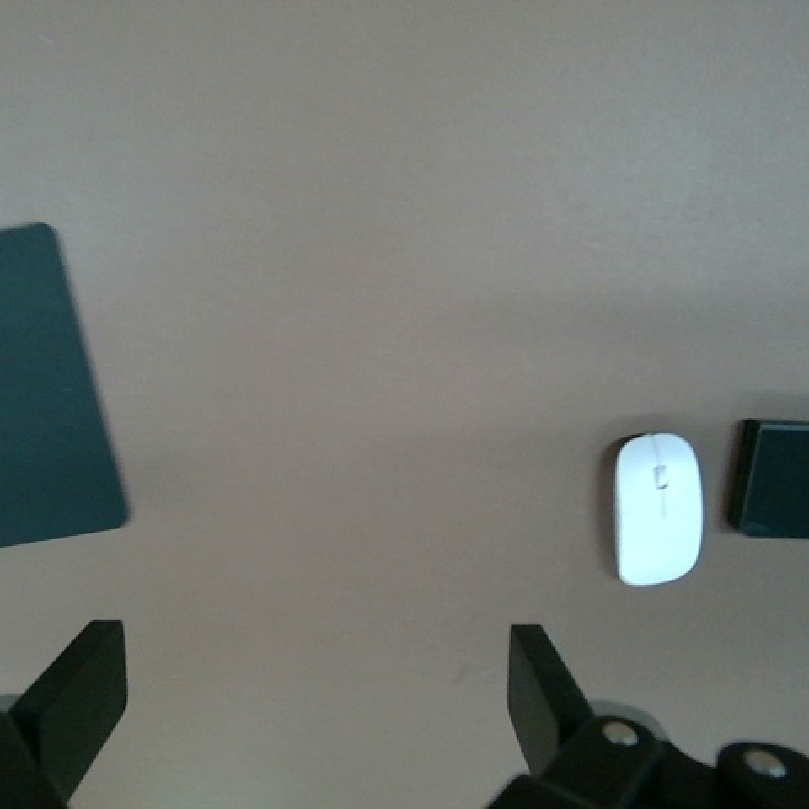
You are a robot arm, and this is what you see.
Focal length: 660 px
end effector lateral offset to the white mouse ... right 0.21 m
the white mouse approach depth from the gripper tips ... 0.28 m
